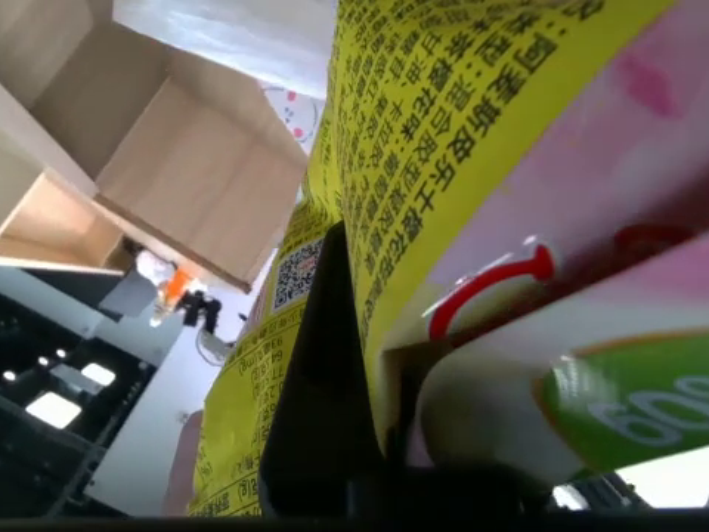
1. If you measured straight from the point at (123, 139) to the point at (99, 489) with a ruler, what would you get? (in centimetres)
421 cm
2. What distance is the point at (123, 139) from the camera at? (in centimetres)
79 cm
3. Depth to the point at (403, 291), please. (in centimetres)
7 cm
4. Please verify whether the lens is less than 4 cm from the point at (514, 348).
No
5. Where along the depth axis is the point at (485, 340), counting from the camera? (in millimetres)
63 mm
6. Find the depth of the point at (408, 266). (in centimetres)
7 cm
